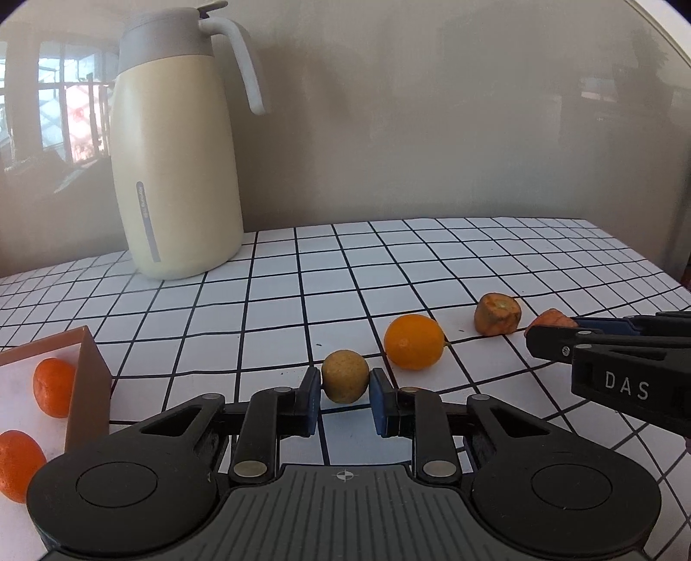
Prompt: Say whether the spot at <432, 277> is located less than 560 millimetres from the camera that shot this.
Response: Yes

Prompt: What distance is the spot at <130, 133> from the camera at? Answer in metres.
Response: 0.212 metres

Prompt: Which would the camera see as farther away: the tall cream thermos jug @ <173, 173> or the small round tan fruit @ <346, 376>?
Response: The tall cream thermos jug

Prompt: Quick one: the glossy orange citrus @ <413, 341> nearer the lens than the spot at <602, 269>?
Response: Yes

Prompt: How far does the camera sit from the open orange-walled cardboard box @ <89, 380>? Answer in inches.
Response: 5.4 inches

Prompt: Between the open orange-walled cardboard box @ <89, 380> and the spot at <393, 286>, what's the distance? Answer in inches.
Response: 9.5 inches

